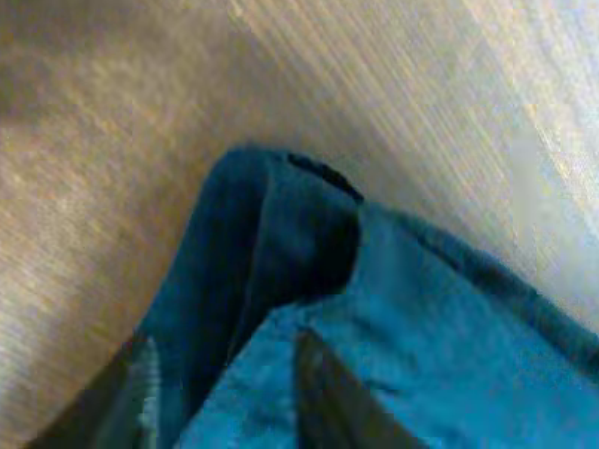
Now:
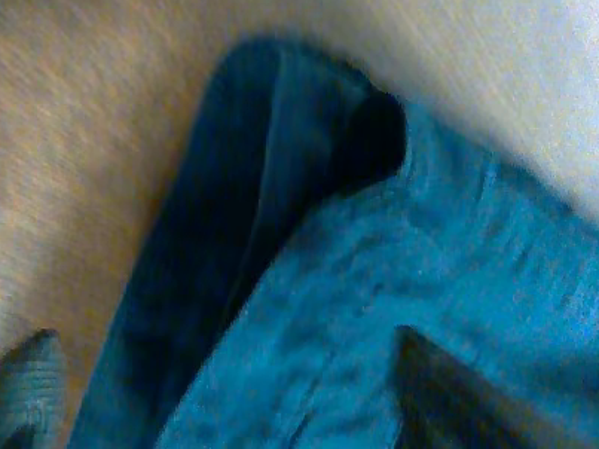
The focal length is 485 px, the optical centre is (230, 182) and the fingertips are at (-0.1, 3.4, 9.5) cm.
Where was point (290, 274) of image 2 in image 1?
[252, 366]
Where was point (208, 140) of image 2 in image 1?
[203, 233]
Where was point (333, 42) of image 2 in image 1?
[330, 155]
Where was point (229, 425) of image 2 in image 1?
out of view
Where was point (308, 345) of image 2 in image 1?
[271, 429]
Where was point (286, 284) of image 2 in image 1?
[248, 374]
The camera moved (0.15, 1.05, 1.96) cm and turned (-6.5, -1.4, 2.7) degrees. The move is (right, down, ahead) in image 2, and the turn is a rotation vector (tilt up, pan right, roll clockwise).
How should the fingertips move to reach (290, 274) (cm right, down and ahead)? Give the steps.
Same point in image 1: (252, 366)
Lens distortion: too large to triangulate
Depth: about 15.8 cm
Right of the camera = (x - centre x) * depth / focal length = (290 - 230) * 15.8 / 485 = 2.0 cm
Down from the camera = (y - centre y) * depth / focal length = (274 - 182) * 15.8 / 485 = 3.0 cm
From the fingertips = (right, down, depth) - fingertips = (2.0, 3.0, 15.8) - (-0.1, 3.4, 9.5) = (2.1, -0.4, 6.3) cm
Is that point where the fingertips would close? no
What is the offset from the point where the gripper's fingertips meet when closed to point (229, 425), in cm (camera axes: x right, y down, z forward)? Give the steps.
Same point in image 1: out of view, so can't triangulate
Depth: about 15.6 cm
Right of the camera = (x - centre x) * depth / focal length = (229 - 230) * 15.6 / 485 = 0.0 cm
Down from the camera = (y - centre y) * depth / focal length = (425 - 182) * 15.6 / 485 = 7.8 cm
From the fingertips = (right, down, depth) - fingertips = (0.0, 7.8, 15.6) - (-0.1, 3.4, 9.5) = (0.1, 4.4, 6.1) cm
Is that point where the fingertips would close? no
